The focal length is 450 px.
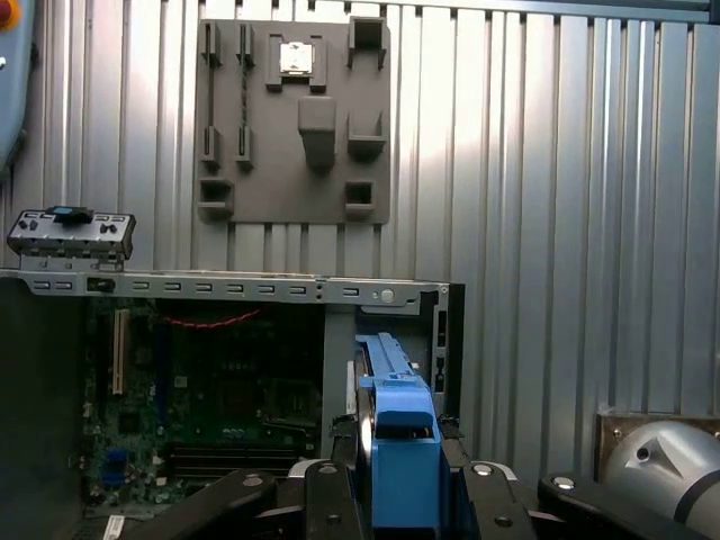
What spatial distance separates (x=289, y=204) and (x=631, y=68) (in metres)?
0.42

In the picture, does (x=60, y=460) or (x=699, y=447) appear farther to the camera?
(x=699, y=447)

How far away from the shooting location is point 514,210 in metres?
0.50

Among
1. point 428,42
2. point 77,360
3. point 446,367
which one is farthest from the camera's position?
point 428,42

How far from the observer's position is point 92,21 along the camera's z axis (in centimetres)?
47.7

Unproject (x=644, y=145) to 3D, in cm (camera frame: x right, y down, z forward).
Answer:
(32.9, -15.1, 51.1)

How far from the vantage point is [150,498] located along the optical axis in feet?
1.53

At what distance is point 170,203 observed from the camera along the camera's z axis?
482 mm

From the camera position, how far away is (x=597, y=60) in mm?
506

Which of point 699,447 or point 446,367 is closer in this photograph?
point 446,367

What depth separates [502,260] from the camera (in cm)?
50.1

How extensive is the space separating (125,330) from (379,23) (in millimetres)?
407

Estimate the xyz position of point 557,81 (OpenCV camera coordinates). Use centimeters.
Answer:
(22.6, -22.2, 50.5)

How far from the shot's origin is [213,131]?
0.46m

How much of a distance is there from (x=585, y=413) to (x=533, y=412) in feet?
0.20

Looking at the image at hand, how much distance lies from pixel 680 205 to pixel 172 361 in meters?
0.60

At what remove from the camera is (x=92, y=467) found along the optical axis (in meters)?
0.46

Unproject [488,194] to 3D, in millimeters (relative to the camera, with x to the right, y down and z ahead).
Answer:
(145, -92, 500)

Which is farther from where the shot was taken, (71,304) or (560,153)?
(560,153)

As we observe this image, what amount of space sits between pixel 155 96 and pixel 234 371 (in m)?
0.31

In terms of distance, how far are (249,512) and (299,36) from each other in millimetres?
489

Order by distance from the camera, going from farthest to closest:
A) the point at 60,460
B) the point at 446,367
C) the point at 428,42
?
1. the point at 428,42
2. the point at 60,460
3. the point at 446,367

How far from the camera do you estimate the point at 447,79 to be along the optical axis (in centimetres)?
49.8
